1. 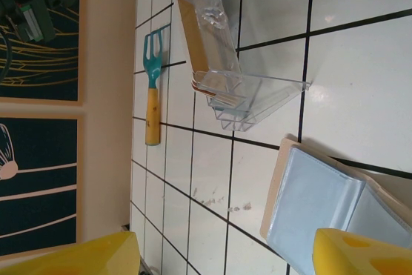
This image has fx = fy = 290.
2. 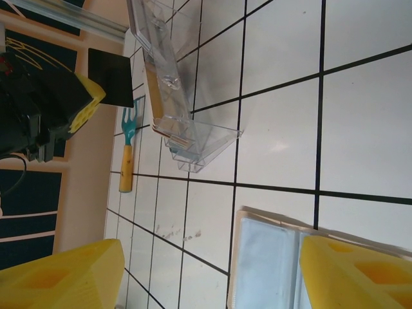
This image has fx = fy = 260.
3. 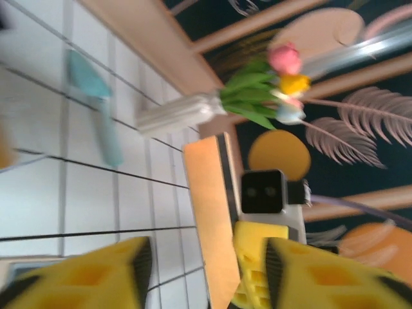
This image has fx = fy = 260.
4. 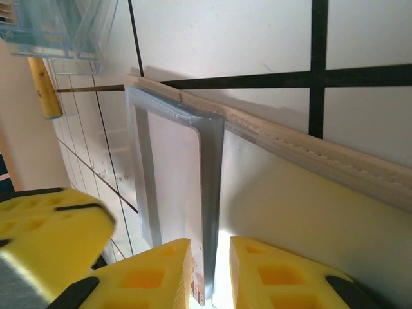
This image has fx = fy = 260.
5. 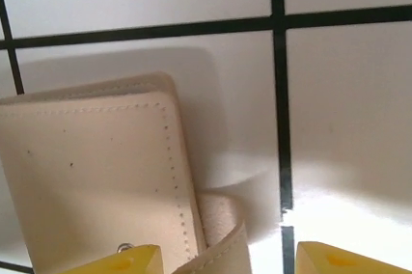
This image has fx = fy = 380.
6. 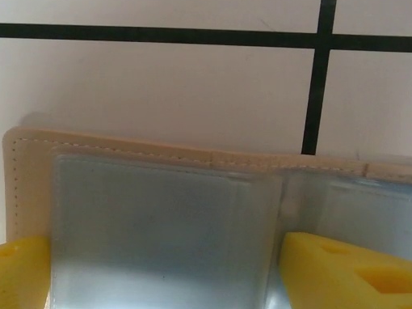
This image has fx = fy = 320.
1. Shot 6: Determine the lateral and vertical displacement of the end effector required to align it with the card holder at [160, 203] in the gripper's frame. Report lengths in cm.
0.2cm left, 1.6cm up
